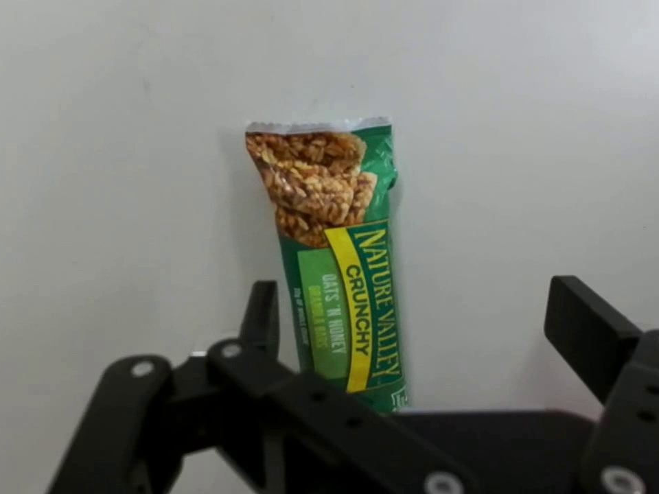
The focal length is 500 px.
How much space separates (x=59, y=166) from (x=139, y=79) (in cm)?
4.5

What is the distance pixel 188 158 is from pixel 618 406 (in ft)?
0.522

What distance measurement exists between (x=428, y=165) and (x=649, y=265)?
0.357 feet

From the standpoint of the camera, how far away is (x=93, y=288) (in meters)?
0.198

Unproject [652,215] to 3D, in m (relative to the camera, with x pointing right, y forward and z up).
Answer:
(0.137, 0.215, 0.014)

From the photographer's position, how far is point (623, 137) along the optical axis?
0.676 feet

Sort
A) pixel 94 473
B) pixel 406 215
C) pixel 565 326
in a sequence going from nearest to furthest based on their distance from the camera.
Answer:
pixel 94 473 → pixel 565 326 → pixel 406 215

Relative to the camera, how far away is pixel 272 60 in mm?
186

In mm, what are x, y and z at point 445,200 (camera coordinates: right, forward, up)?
(47, 205, 19)

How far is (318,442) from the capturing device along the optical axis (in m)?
0.081

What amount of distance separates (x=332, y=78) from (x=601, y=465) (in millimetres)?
155

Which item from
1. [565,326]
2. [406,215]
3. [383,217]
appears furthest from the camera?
[406,215]

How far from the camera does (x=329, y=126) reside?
0.178 m

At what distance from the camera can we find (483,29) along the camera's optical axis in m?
0.191

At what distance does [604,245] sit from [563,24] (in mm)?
92

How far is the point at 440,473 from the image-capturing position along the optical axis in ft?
0.232

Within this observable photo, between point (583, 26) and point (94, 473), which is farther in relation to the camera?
point (583, 26)

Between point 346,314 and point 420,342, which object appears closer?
point 346,314

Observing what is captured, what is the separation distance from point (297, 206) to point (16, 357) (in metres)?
0.132

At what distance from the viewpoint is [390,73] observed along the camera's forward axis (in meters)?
0.191

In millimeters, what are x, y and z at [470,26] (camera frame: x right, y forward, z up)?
(53, 190, 84)

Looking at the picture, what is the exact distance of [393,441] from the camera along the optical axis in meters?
0.078

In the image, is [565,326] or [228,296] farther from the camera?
[228,296]
